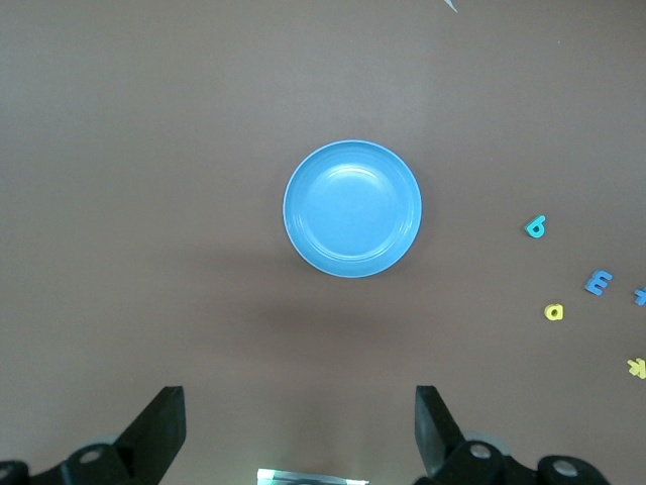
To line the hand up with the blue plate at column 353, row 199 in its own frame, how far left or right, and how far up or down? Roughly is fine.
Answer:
5 centimeters right; 10 centimeters up
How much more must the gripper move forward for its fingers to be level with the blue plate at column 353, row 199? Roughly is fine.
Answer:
~42 centimeters
